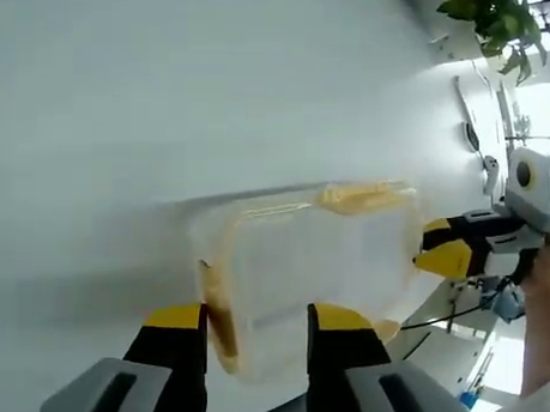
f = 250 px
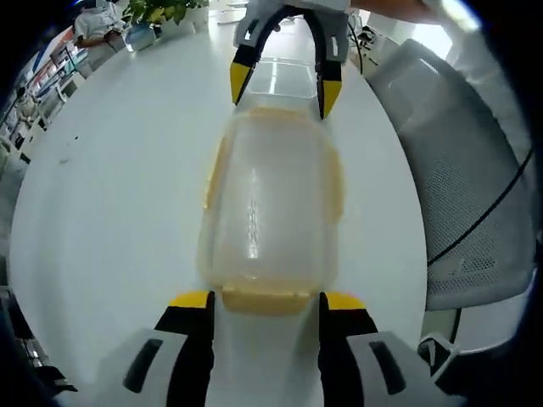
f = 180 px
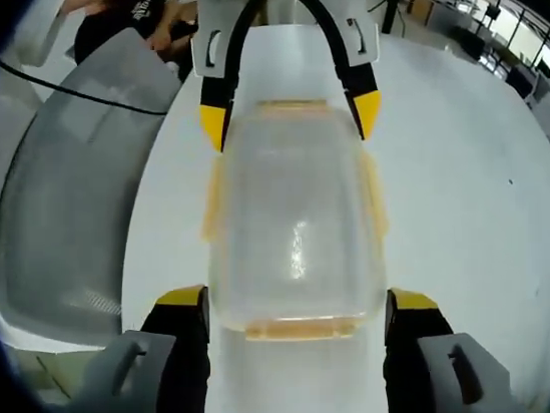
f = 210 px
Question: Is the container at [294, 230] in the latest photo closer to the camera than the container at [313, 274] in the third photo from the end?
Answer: yep

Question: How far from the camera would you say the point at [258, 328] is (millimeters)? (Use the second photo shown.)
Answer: 122 millimeters

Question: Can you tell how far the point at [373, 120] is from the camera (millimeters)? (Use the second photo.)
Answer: 213 millimeters

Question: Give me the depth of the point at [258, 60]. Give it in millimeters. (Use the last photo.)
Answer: 338 millimeters

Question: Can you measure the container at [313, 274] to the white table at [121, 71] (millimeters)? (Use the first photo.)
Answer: 231 millimeters

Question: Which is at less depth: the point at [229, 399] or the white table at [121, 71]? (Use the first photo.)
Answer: the white table at [121, 71]

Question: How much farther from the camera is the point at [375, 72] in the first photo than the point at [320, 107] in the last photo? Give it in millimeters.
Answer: 95 millimeters

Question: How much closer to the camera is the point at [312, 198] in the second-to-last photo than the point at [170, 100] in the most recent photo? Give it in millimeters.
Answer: 155 millimeters

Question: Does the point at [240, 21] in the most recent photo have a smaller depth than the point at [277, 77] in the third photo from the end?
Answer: yep

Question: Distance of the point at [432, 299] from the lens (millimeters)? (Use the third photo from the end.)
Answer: 1995 millimeters

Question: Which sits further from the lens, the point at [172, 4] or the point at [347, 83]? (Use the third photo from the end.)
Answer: the point at [347, 83]

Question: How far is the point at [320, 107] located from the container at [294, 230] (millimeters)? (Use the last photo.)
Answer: 114 millimeters

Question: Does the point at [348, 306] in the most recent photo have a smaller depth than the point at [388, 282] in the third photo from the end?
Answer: yep

